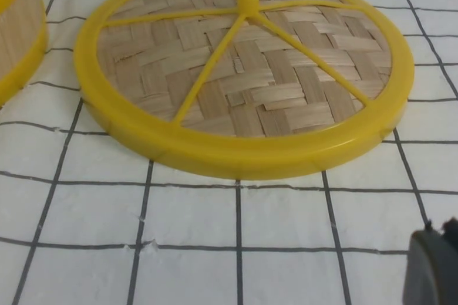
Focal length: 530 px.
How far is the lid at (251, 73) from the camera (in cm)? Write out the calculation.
Physical span ≈ 20.6 cm
Edge pixels: (77, 73), (414, 73)
Span in pixels = 414 - 77 = 337 px
Depth = focal length * physical span / span in pixels = 530 * 20.6 / 337 = 32.4 cm
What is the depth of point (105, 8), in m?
0.377
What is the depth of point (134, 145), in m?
0.297
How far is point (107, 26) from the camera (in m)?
0.358
